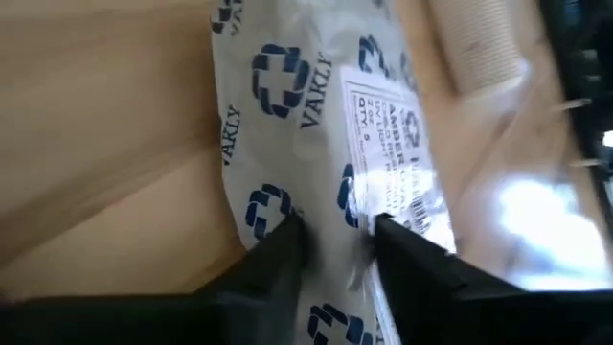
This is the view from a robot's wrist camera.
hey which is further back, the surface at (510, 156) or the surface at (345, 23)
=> The surface at (510, 156)
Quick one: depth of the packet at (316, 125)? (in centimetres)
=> 9.3 cm
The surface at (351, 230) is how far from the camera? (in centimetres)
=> 9.2 cm
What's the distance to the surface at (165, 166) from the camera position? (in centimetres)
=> 11.6 cm
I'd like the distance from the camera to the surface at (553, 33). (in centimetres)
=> 47.2 cm
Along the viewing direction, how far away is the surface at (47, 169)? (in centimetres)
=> 9.4 cm
